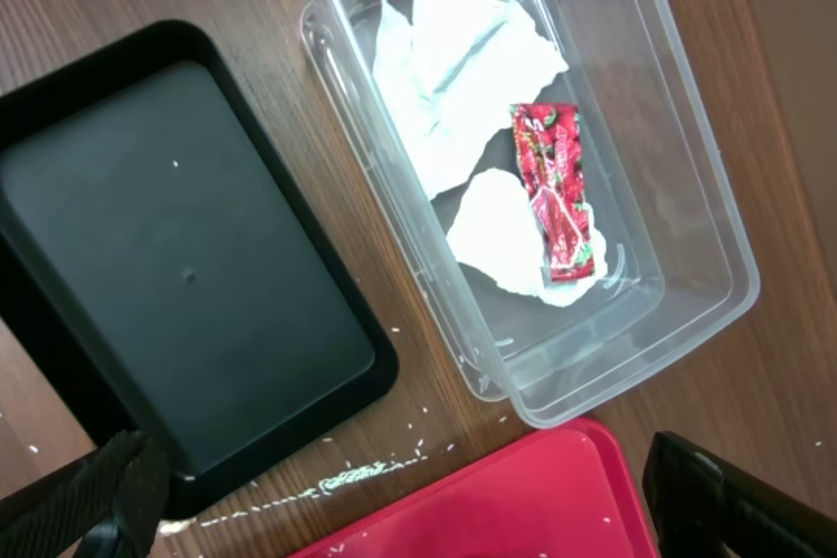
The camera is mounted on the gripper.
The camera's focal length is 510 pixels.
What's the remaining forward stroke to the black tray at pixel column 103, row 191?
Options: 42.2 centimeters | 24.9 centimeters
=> 24.9 centimeters
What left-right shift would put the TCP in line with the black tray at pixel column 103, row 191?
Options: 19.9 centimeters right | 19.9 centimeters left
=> 19.9 centimeters left
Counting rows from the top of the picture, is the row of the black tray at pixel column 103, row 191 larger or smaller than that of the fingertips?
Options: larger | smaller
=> smaller
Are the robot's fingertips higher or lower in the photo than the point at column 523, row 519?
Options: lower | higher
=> higher
